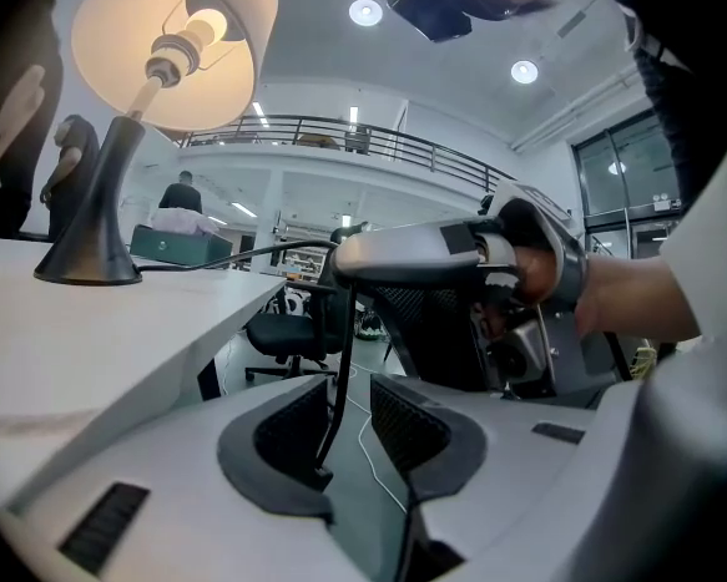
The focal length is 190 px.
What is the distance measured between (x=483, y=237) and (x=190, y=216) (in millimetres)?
564

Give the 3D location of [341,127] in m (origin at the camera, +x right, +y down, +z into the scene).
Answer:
(-0.396, -3.232, 2.997)

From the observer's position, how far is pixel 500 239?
0.113m

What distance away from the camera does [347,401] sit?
1.121 m

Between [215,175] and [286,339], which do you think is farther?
[215,175]

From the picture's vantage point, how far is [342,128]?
2.998 m

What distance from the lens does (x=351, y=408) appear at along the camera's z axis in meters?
1.069

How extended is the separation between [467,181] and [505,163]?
5.015 feet

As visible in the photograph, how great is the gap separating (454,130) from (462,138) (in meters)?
0.261

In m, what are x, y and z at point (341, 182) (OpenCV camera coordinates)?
(-0.365, -1.856, 2.930)

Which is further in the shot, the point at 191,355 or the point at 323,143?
the point at 323,143

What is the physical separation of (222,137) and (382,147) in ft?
10.819

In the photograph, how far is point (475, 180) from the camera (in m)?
3.268

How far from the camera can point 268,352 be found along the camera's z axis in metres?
0.752

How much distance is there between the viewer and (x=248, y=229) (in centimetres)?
669.8

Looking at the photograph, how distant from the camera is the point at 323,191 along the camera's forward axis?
3477 millimetres

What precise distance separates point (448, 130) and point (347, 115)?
2.940 metres

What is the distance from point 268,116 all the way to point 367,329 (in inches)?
168.96

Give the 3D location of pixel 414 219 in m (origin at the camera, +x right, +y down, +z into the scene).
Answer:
(1.273, -1.743, 4.424)

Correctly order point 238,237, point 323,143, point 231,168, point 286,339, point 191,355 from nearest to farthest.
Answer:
point 191,355, point 286,339, point 231,168, point 323,143, point 238,237

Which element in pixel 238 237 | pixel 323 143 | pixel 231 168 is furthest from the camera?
pixel 238 237

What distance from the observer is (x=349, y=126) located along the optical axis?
299.7cm

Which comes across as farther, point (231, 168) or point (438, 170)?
point (438, 170)
